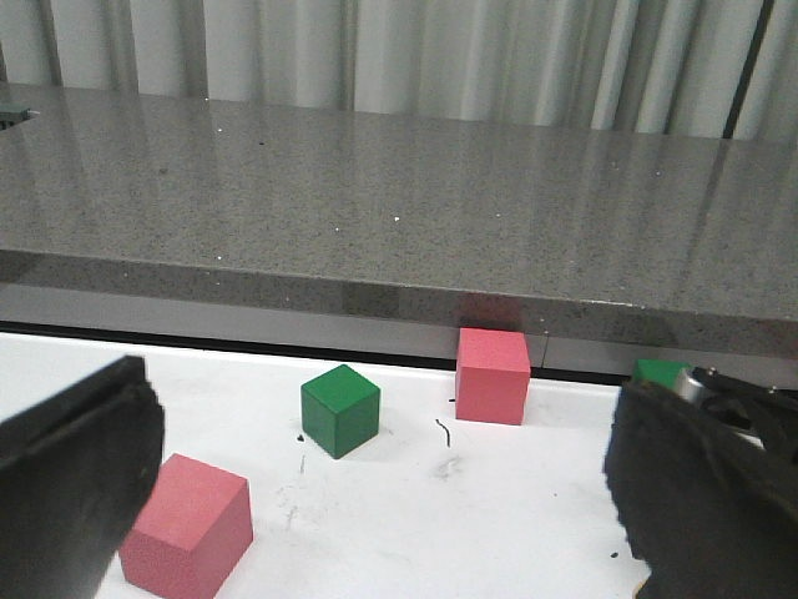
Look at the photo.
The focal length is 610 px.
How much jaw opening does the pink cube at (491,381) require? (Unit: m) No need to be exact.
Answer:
Roughly 0.06 metres.
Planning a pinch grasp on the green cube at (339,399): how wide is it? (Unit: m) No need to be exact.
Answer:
About 0.07 metres, judging by the image.
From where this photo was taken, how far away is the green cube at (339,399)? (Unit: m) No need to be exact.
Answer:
Close to 0.49 metres.
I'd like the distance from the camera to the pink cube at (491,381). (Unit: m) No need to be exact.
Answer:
0.53 metres or so.
